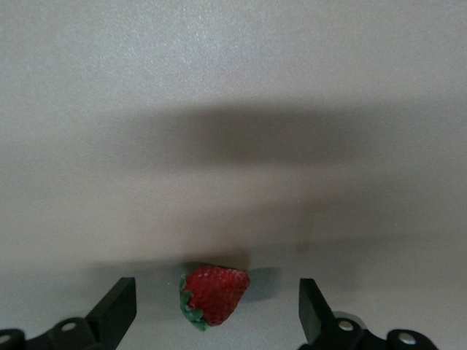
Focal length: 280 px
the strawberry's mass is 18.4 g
[request] Is the strawberry near [214, 295] inside 50 mm of the manipulator's finger tips?
[reply] Yep.
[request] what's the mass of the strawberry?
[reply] 18.4 g
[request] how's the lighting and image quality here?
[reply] it's fairly dim and a bit grainy, with soft shadows across the pale background.
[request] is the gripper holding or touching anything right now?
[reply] no, its jaws are open with a gap on both sides and aren't gripping anything.
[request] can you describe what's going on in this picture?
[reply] a single red strawberry with green leaves sits on a plain pale surface, between the two open black jaws of a gripper. blurry dark shadows stretch across the surface above it, and the rest of the view is empty.
